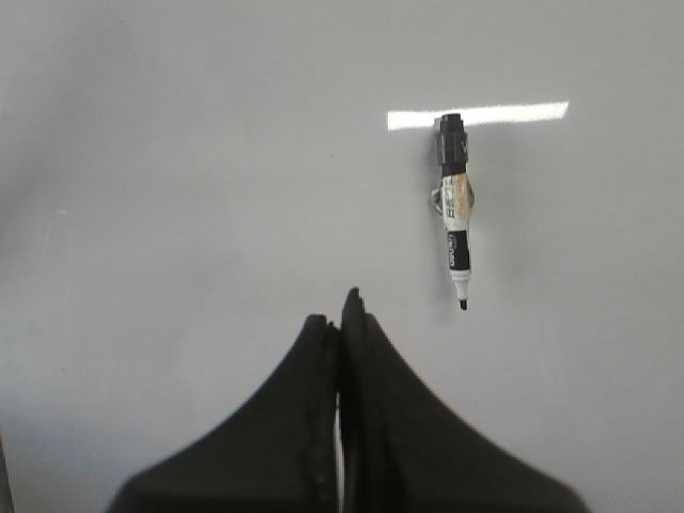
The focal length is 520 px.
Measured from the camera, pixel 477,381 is 39.9cm away.
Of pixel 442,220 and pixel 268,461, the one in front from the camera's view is pixel 268,461.
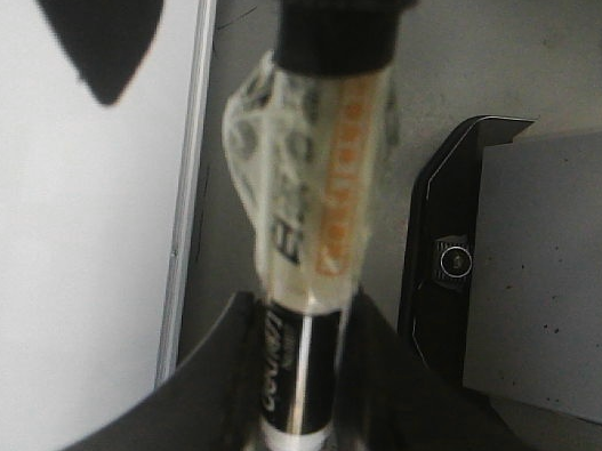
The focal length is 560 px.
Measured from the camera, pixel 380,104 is 8.1cm away.
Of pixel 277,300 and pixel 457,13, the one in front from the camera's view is pixel 277,300.
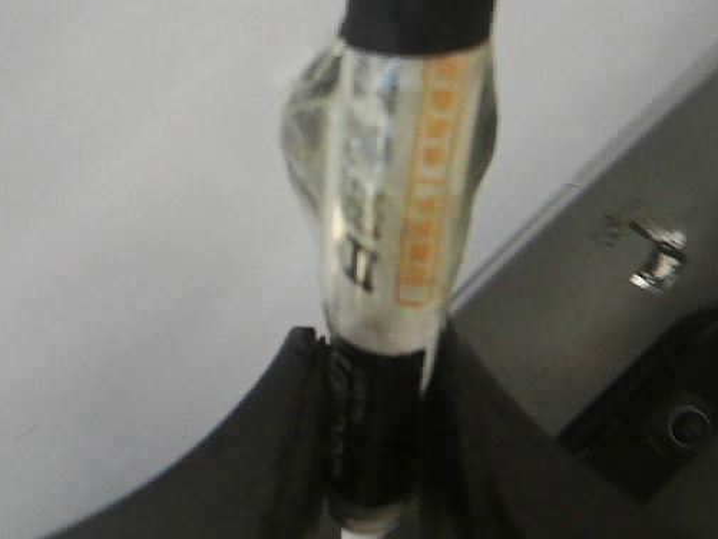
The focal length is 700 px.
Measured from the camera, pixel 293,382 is 10.3cm away.
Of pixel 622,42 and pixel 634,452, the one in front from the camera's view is pixel 622,42.
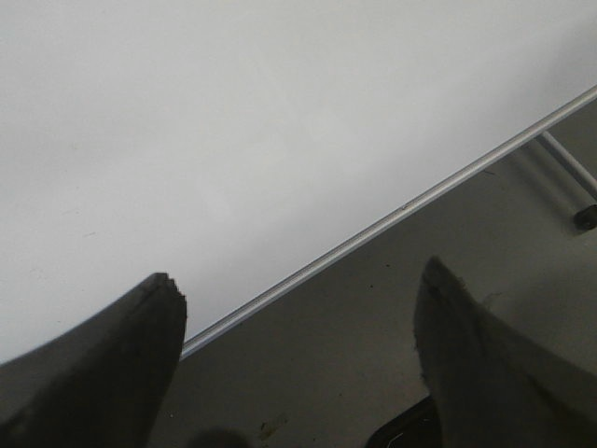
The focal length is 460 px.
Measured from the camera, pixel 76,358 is 7.6cm away.
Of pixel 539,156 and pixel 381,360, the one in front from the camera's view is pixel 381,360.
